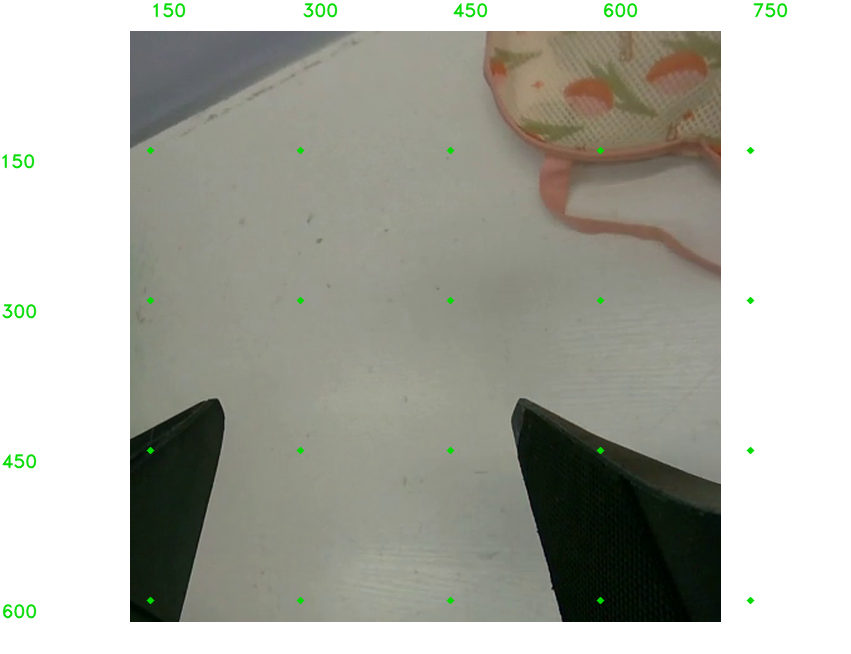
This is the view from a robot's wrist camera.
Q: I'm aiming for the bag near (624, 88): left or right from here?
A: Right
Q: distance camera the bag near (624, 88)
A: 29.4 cm
